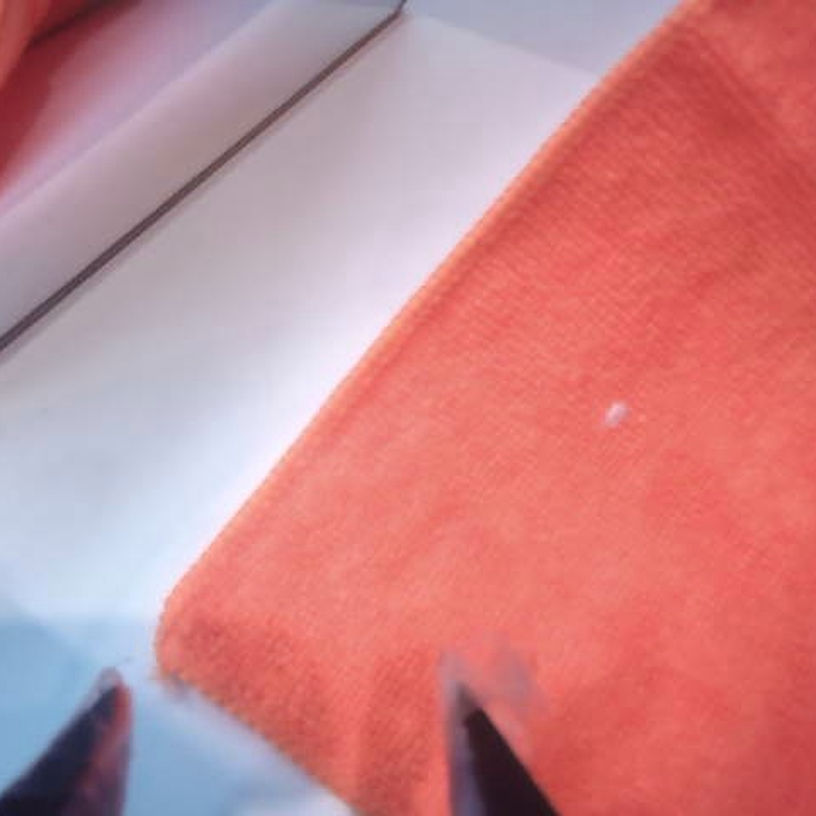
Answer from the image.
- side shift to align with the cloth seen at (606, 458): right: 6.0cm
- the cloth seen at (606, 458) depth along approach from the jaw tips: 7.4cm
